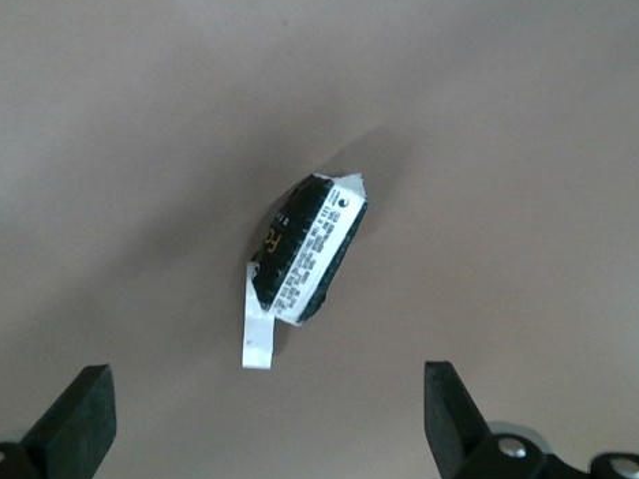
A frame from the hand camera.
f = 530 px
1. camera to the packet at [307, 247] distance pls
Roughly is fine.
27 cm.
